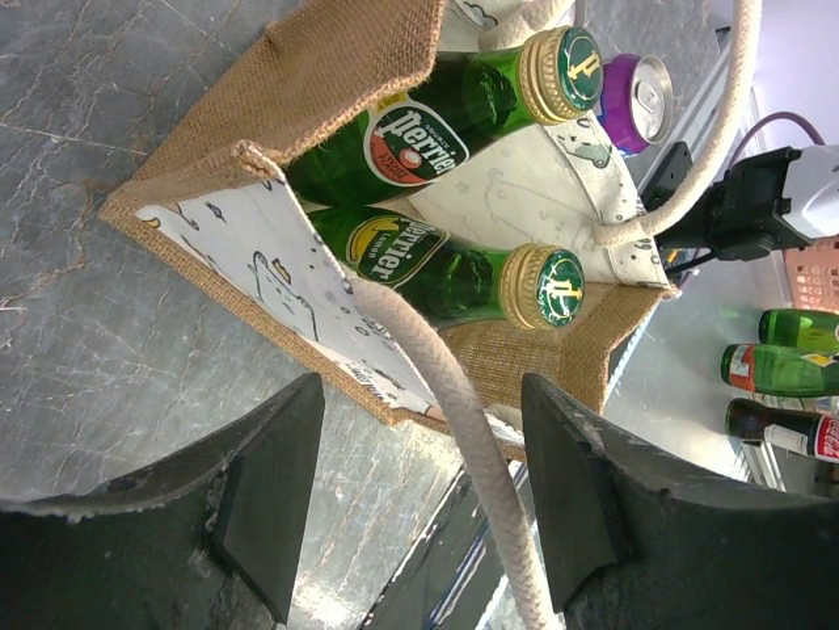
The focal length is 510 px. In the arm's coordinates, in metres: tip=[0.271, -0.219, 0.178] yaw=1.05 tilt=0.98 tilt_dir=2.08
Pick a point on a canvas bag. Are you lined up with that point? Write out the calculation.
Canvas bag: pixel (214, 177)
Going straight down, the gripper lands at: (419, 380)
Offset right in the picture ≈ -0.046 m
Offset up in the picture ≈ 0.058 m
Picture right, in the arm's axes = (cos(yaw), sin(yaw)) = (cos(1.05), sin(1.05)) = (0.498, 0.867)
Picture up, in the arm's axes = (-sin(yaw), cos(yaw)) = (-0.867, 0.498)
Move = offset right * picture right + offset up * picture up = -0.046 * (0.498, 0.867) + 0.058 * (-0.867, 0.498) = (-0.073, -0.011) m
New position = tip + move = (0.271, -0.219) + (-0.073, -0.011) = (0.198, -0.230) m
Distance to move = sqrt((-0.073)^2 + (-0.011)^2) = 0.074 m
Lined up (within 0.02 m)? 0.074 >= 0.02, so no
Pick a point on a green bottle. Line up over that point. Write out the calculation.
Green bottle: pixel (479, 97)
Going straight down, the gripper lands at: (419, 380)
Offset right in the picture ≈ 0.040 m
Offset up in the picture ≈ 0.092 m
Picture right, in the arm's axes = (cos(yaw), sin(yaw)) = (cos(1.05), sin(1.05)) = (0.498, 0.867)
Picture up, in the arm's axes = (-sin(yaw), cos(yaw)) = (-0.867, 0.498)
Move = offset right * picture right + offset up * picture up = 0.040 * (0.498, 0.867) + 0.092 * (-0.867, 0.498) = (-0.060, 0.080) m
New position = tip + move = (0.271, -0.219) + (-0.060, 0.080) = (0.211, -0.139) m
Distance to move = sqrt((-0.060)^2 + 0.080^2) = 0.100 m
Lined up already (within 0.02 m)? 0.100 >= 0.02, so no
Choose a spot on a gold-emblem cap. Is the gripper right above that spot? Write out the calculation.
Gold-emblem cap: pixel (543, 281)
Going straight down, the gripper lands at: (419, 380)
Offset right in the picture ≈ 0.033 m
Offset up in the picture ≈ 0.028 m
Picture right, in the arm's axes = (cos(yaw), sin(yaw)) = (cos(1.05), sin(1.05)) = (0.498, 0.867)
Picture up, in the arm's axes = (-sin(yaw), cos(yaw)) = (-0.867, 0.498)
Move = offset right * picture right + offset up * picture up = 0.033 * (0.498, 0.867) + 0.028 * (-0.867, 0.498) = (-0.008, 0.043) m
New position = tip + move = (0.271, -0.219) + (-0.008, 0.043) = (0.263, -0.176) m
Distance to move = sqrt((-0.008)^2 + 0.043^2) = 0.044 m
Lined up (within 0.02 m)? 0.044 >= 0.02, so no
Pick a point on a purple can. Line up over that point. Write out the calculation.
Purple can: pixel (633, 110)
Going straight down, the gripper lands at: (419, 380)
Offset right in the picture ≈ 0.211 m
Offset up in the picture ≈ 0.129 m
Picture right, in the arm's axes = (cos(yaw), sin(yaw)) = (cos(1.05), sin(1.05)) = (0.498, 0.867)
Picture up, in the arm's axes = (-sin(yaw), cos(yaw)) = (-0.867, 0.498)
Move = offset right * picture right + offset up * picture up = 0.211 * (0.498, 0.867) + 0.129 * (-0.867, 0.498) = (-0.007, 0.247) m
New position = tip + move = (0.271, -0.219) + (-0.007, 0.247) = (0.264, 0.028) m
Distance to move = sqrt((-0.007)^2 + 0.247^2) = 0.247 m
Lined up already (within 0.02 m)? 0.247 >= 0.02, so no
